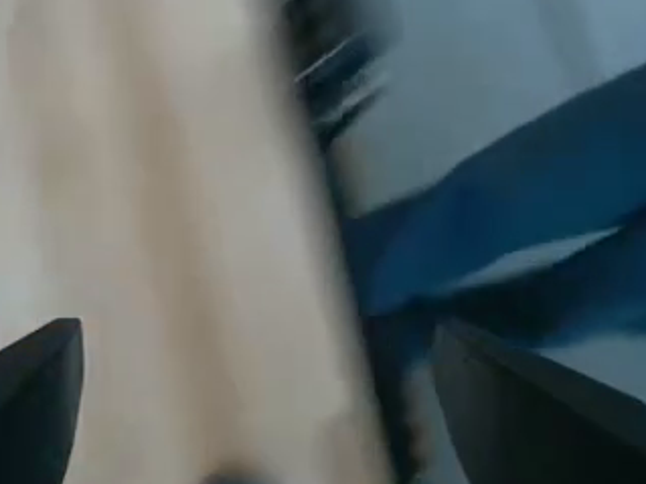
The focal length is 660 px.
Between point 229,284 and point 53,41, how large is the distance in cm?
13.4

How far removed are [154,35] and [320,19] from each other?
8.6cm

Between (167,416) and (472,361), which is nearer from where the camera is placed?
(472,361)

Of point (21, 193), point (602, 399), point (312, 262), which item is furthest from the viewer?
point (312, 262)

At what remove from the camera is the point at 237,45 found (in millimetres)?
333

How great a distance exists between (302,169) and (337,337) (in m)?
0.085

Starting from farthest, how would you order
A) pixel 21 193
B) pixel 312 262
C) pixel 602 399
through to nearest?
pixel 312 262 > pixel 21 193 > pixel 602 399

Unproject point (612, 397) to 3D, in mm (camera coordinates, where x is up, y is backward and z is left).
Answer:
(-18, -85, -34)

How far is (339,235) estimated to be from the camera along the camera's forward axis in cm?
33.2

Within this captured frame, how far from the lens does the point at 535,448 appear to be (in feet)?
0.285

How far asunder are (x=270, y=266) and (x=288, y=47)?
0.125 meters

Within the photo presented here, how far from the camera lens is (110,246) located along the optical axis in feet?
0.864

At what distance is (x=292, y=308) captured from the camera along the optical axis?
0.996ft

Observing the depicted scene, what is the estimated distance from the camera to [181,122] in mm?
301

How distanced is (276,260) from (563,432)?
23.1cm

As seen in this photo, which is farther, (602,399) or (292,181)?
(292,181)

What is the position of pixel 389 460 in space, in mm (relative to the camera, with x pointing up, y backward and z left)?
(-99, -307, -29)

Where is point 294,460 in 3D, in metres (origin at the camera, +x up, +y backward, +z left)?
(-0.093, -0.281, 0.013)

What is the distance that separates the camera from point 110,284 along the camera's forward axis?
0.848 ft

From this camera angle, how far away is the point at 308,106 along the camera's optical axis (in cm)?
34.8

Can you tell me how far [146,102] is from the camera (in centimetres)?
29.3
